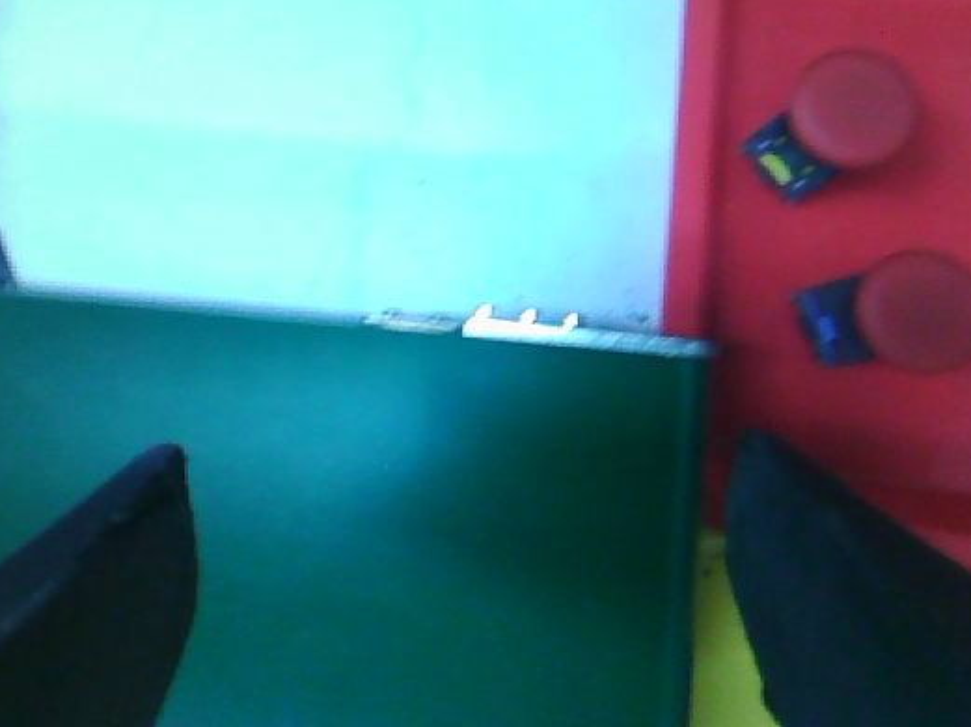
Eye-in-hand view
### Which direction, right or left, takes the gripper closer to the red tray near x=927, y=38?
Right.

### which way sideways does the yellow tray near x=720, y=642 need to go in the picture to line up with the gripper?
Left.

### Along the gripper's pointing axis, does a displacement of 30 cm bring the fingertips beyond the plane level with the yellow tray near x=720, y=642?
Yes.

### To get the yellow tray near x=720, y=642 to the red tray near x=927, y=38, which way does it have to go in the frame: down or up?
Up.

